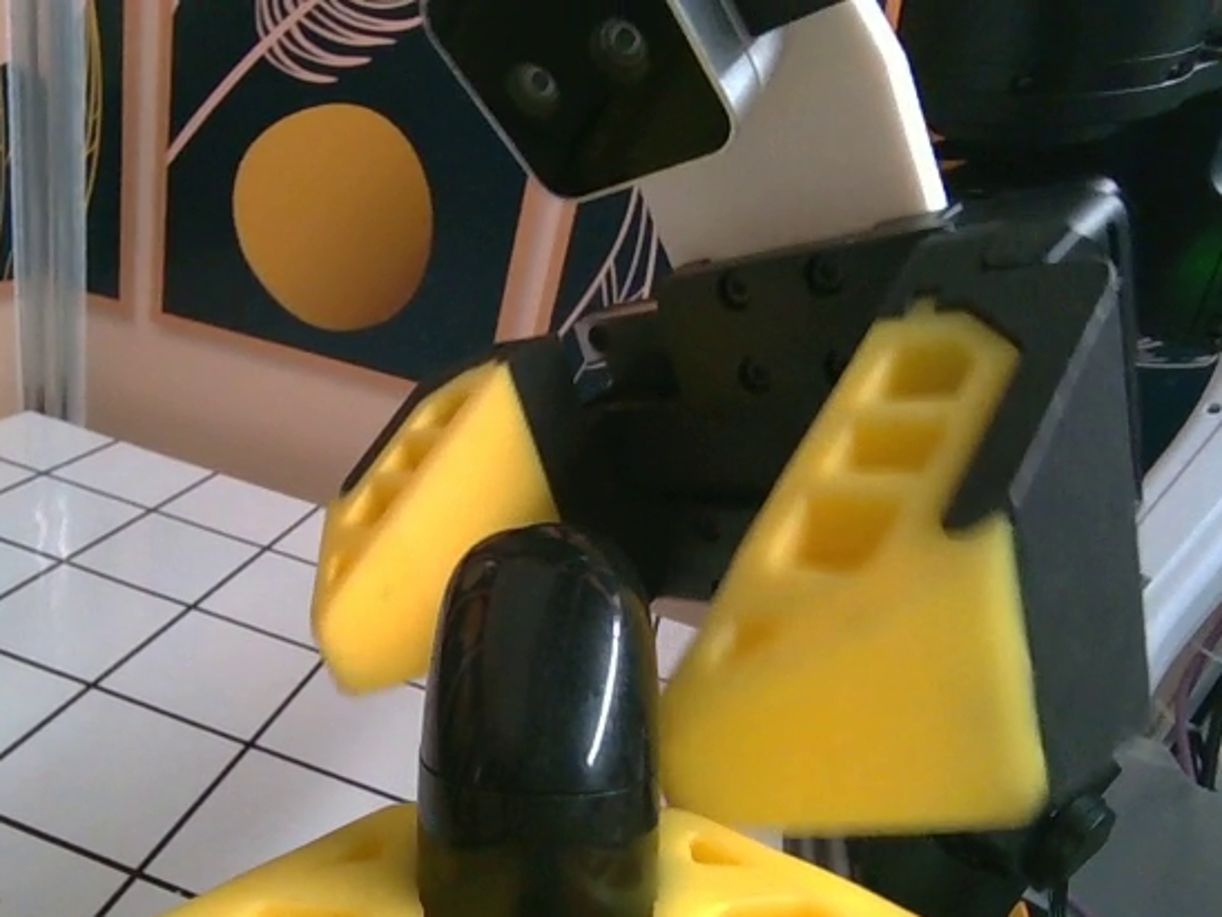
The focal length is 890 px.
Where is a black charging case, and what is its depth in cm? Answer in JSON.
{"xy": [536, 759], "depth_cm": 6.5}
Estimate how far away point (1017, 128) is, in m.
0.169
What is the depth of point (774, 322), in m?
0.145
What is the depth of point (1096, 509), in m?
0.093
